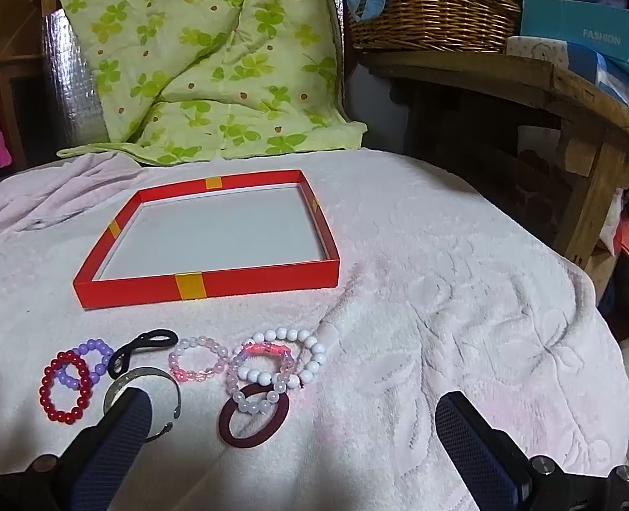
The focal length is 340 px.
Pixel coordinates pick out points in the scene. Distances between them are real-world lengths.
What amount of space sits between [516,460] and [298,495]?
0.483ft

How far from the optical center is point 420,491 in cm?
16.6

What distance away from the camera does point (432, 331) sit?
274mm

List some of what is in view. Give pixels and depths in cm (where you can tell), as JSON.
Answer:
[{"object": "wooden shelf", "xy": [564, 88]}, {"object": "dark maroon ring", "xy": [255, 417]}, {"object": "shallow red box lid", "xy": [208, 288], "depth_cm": 30.1}, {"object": "silver bangle", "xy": [178, 395]}, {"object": "red bead bracelet", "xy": [66, 394]}, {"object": "pink bead bracelet", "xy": [199, 361]}]

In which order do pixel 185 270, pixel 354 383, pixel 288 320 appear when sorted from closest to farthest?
pixel 354 383 → pixel 288 320 → pixel 185 270

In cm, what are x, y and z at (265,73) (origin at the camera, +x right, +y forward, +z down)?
(-13.1, 88.0, -52.6)

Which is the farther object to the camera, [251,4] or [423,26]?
[251,4]

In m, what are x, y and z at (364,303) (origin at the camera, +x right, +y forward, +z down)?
(0.045, 0.304, 0.043)

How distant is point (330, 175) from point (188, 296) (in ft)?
1.252

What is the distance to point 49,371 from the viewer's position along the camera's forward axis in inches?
8.42

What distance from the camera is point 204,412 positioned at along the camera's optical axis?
20.7cm

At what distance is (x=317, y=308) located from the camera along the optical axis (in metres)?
0.299

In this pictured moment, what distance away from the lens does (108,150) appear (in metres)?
0.716

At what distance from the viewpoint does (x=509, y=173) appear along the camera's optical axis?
75.4 cm

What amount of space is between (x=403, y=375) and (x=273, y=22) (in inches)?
40.13

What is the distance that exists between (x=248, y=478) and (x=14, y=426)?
206mm

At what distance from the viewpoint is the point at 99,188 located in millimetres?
599

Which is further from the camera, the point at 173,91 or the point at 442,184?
the point at 173,91
